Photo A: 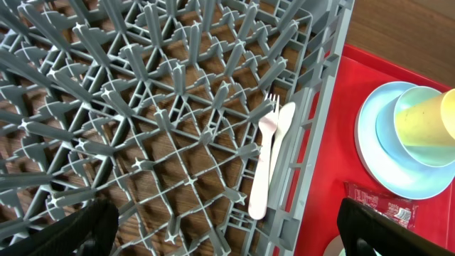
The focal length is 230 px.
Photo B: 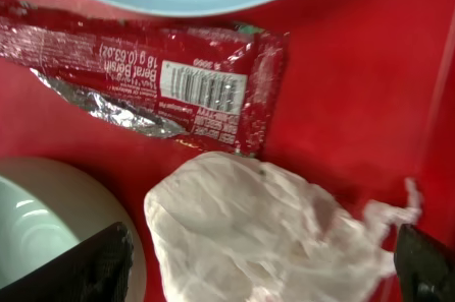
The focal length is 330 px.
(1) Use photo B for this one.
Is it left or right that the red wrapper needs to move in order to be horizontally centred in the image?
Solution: Right
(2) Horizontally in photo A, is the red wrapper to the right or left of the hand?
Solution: Right
